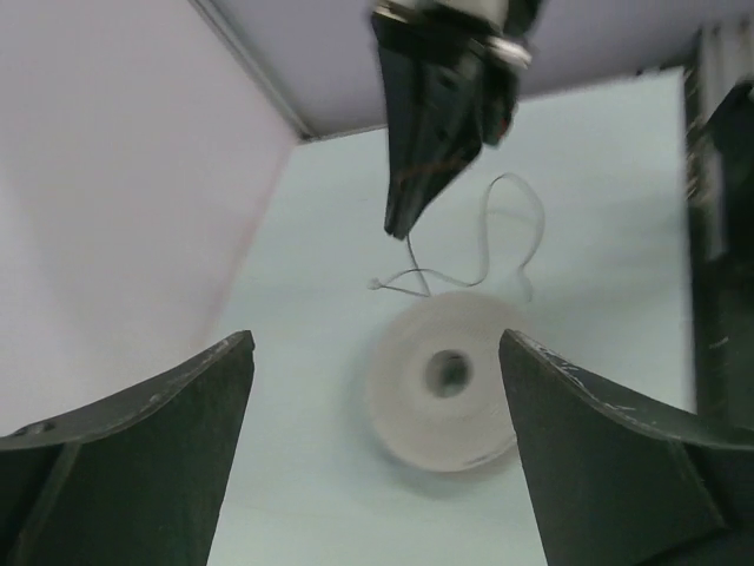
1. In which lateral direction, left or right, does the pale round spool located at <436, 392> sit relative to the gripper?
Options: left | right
right
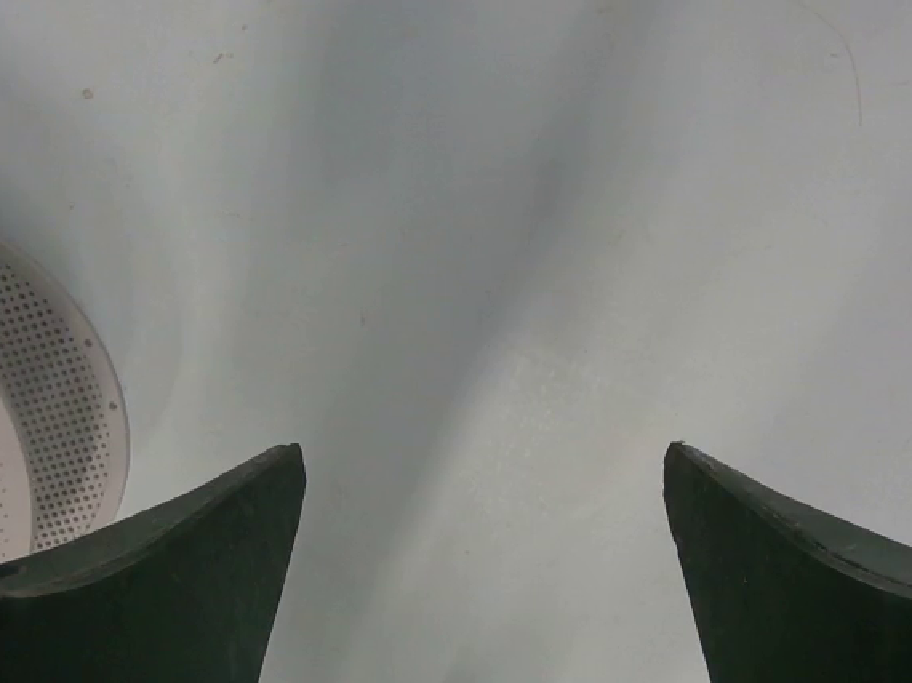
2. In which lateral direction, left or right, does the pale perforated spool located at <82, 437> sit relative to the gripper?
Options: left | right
left
